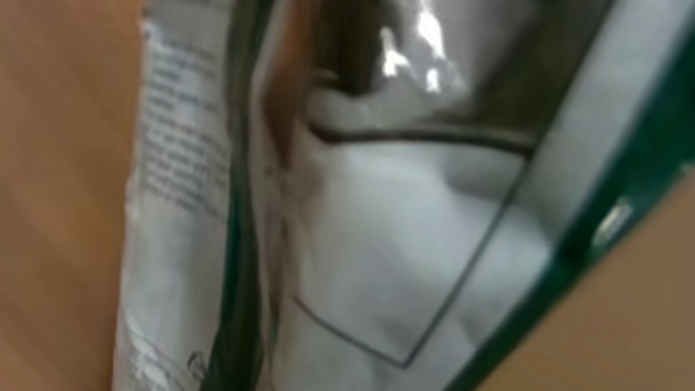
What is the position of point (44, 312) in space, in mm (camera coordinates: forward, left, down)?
(295, 171, 66)

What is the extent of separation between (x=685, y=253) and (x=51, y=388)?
37.6 centimetres

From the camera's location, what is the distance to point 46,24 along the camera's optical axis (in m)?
0.338

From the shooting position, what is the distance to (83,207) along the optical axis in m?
0.328

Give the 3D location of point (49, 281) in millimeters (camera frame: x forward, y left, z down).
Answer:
(301, 172, 50)

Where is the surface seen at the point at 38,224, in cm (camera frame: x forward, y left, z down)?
(30.4, 18.0, 1.7)

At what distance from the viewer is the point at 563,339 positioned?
42.0 centimetres

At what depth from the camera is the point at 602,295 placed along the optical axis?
38.4 centimetres

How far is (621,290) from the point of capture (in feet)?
1.228

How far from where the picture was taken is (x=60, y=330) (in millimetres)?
299

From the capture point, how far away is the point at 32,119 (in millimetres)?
317

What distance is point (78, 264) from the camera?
12.49 inches

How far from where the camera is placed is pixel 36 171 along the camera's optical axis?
0.311 metres

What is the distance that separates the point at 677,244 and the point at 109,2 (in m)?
0.401
